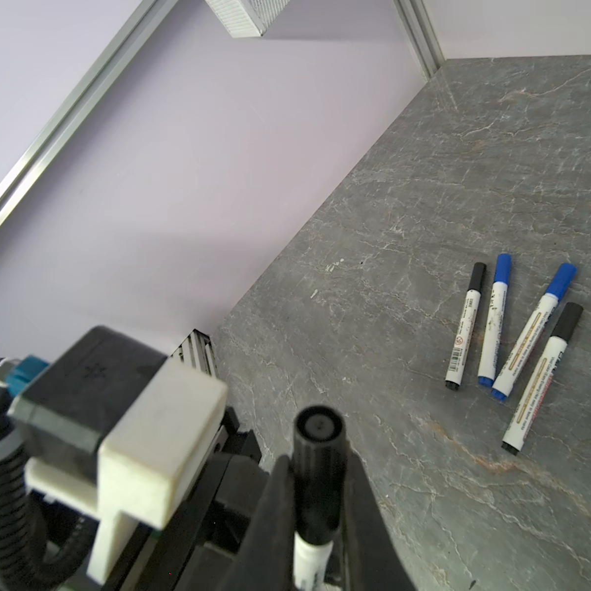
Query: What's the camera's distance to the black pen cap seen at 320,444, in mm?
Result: 76 mm, roughly.
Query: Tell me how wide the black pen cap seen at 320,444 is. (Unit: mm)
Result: Close to 13 mm.
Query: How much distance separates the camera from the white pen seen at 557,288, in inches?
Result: The camera is 12.4 in from the white pen seen at 557,288.
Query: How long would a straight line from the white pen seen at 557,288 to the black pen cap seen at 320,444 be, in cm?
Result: approx 33.1 cm
